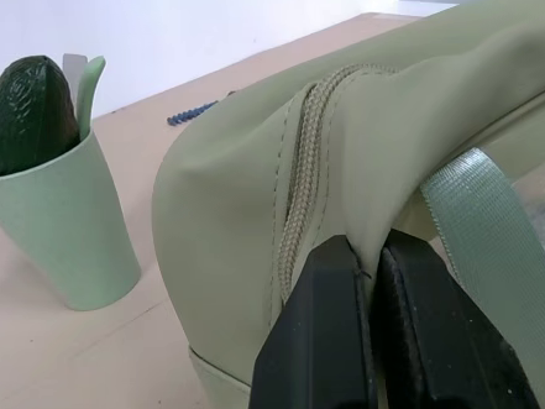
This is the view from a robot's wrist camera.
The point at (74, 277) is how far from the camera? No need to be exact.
30 cm or so.

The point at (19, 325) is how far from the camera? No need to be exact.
31 cm or so.

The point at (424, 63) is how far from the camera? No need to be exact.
11 cm or so.

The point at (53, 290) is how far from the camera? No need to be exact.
31 cm or so.

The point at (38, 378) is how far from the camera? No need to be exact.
27 cm or so.

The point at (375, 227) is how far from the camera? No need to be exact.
9 cm or so.

